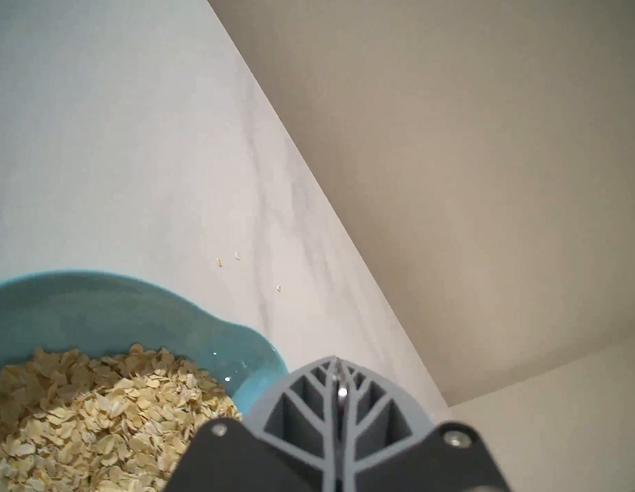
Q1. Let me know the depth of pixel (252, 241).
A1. roughly 37.6cm

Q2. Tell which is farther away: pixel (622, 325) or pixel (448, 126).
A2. pixel (622, 325)

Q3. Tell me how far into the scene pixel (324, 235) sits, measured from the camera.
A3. roughly 64.6cm

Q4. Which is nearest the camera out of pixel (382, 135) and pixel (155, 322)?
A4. pixel (155, 322)

